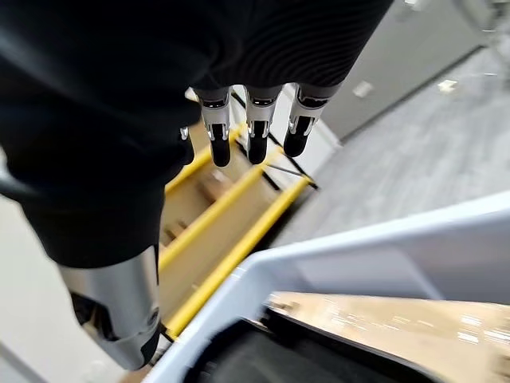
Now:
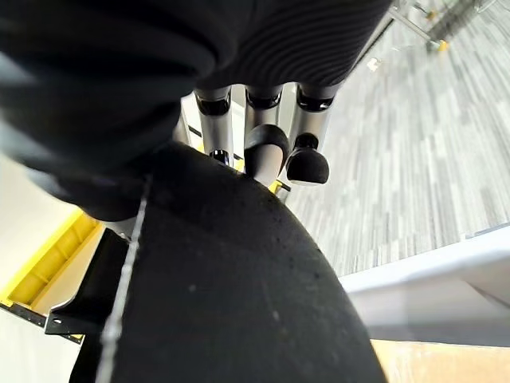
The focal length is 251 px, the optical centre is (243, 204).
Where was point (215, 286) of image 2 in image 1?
on the gripper
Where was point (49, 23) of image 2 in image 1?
on the gripper
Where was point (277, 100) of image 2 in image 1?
on the gripper
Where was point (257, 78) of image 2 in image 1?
on the gripper
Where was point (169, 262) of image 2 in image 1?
on the gripper
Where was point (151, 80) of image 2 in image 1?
on the gripper
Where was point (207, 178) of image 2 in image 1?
on the gripper
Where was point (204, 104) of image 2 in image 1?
on the gripper
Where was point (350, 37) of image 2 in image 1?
on the gripper
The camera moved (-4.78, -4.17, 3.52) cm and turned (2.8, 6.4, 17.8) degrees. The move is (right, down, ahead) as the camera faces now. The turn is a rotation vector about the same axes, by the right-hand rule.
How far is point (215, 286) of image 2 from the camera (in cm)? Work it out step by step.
Match in image 1: it moves with the camera, so can't triangulate
Depth by eye ≈ 5.3 cm
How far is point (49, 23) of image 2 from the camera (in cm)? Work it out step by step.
Match in image 1: it moves with the camera, so can't triangulate
Depth by eye ≈ 4.0 cm
